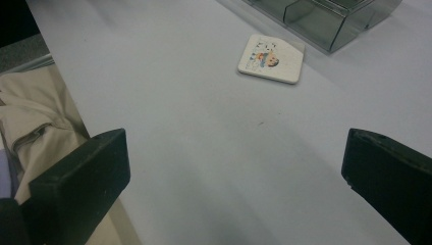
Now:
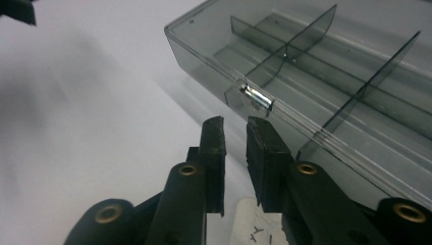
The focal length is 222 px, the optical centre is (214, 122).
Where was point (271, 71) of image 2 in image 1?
out of view
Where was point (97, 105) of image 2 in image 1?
out of view
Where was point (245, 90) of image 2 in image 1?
out of view
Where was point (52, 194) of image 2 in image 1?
[139, 32]
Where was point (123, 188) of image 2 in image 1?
[184, 32]
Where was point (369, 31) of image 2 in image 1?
out of view
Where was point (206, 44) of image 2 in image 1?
out of view
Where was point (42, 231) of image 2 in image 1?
[136, 45]
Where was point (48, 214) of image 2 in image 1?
[138, 40]
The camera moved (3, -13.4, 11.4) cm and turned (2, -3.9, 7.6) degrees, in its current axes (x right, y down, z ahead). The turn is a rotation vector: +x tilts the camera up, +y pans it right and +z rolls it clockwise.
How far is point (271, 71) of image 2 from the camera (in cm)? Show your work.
In image 1: out of view, so can't triangulate
Depth by eye ≈ 16.6 cm
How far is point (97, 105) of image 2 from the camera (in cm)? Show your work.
In image 1: out of view, so can't triangulate
Depth by eye ≈ 19.5 cm
